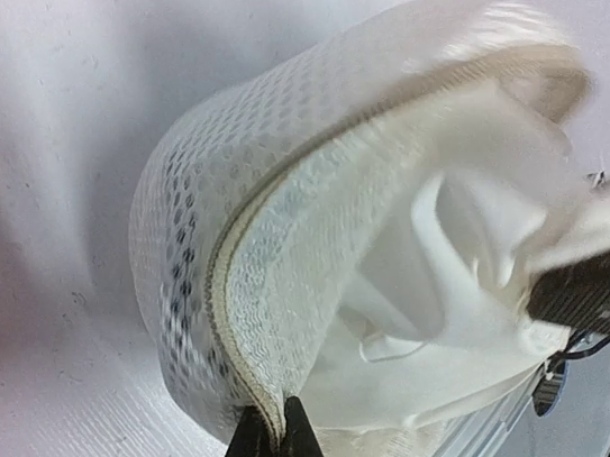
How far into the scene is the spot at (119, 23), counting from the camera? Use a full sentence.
From where the picture was taken, the spot at (119, 23) is about 17.2 cm away.
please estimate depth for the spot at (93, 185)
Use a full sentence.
From the lens, the spot at (93, 185) is about 16.4 cm away.
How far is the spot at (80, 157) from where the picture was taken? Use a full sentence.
The spot at (80, 157) sits 16.1 cm from the camera.
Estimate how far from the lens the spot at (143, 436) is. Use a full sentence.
The photo places the spot at (143, 436) at a depth of 16.4 cm.
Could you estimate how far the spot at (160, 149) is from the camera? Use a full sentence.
The spot at (160, 149) has a depth from the camera of 17.5 cm.
